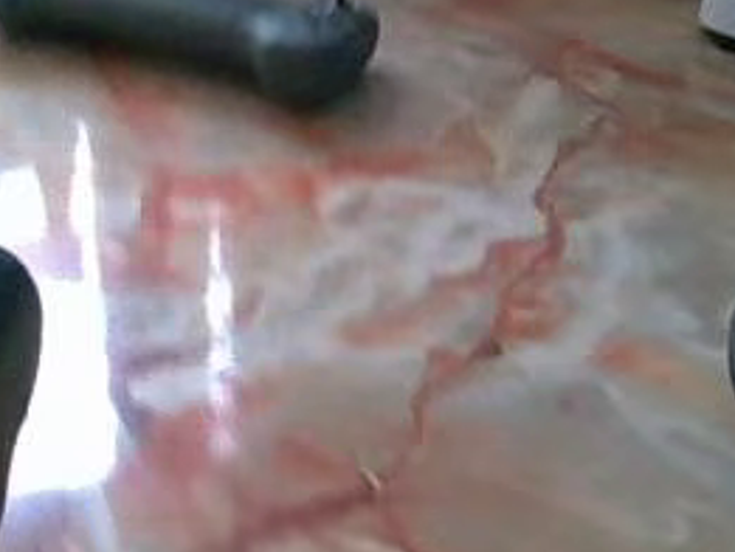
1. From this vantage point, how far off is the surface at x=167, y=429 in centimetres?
28.6
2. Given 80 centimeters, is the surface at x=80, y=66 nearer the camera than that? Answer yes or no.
Yes
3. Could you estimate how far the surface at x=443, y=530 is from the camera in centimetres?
26.6
